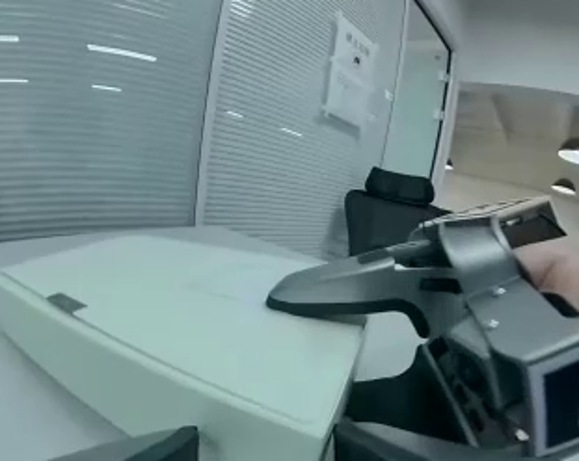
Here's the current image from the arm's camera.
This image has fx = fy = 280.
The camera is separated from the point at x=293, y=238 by 122.7 cm.
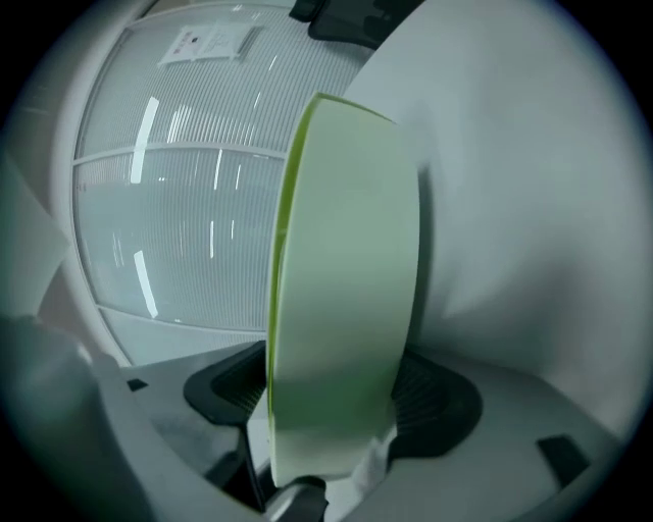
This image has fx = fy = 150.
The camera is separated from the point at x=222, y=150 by 51.2 cm.
